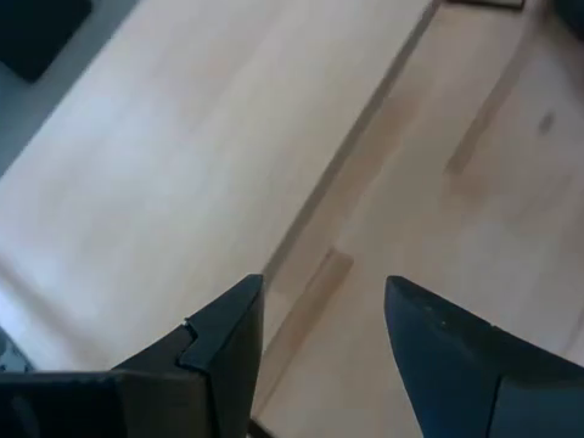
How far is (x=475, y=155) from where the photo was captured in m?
0.301

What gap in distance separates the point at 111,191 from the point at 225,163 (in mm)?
70

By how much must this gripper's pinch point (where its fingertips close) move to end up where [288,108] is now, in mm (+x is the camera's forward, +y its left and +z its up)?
(79, 11, 73)

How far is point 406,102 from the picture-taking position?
33.7 cm

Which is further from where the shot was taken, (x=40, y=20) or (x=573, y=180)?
(x=40, y=20)

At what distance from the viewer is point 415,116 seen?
12.96 inches

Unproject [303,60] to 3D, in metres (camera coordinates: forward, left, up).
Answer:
(0.199, -0.006, 0.080)

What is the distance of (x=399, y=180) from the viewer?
31.2cm

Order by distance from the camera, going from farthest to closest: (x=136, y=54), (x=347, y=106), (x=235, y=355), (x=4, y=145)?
(x=4, y=145) > (x=136, y=54) > (x=347, y=106) > (x=235, y=355)

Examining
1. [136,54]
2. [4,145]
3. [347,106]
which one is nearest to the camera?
[347,106]

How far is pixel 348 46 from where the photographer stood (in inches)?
7.63

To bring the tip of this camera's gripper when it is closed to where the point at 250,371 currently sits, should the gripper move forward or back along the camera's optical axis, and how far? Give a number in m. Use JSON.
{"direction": "back", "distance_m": 0.022}

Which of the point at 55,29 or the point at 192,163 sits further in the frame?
the point at 55,29

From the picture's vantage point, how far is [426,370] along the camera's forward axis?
0.262 feet

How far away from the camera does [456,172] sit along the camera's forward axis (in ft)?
0.983

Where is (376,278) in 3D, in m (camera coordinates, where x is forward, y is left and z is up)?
(0.289, -0.062, -0.043)

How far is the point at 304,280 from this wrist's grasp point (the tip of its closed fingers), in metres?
0.200

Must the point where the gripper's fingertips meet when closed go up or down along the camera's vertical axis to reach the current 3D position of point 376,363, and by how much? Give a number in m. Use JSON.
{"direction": "down", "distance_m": 0.078}

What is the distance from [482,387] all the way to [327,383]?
8.97 inches

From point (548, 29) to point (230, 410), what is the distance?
14.81 inches

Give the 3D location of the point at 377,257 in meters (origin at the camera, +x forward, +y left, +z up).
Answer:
(0.295, -0.064, -0.029)

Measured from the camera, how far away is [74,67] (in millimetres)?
2295

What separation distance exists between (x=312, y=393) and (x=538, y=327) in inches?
5.99

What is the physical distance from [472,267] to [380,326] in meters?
0.076

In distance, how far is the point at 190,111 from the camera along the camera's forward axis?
0.209 metres

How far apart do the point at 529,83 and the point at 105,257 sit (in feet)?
1.069

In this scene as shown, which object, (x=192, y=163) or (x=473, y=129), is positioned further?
(x=473, y=129)
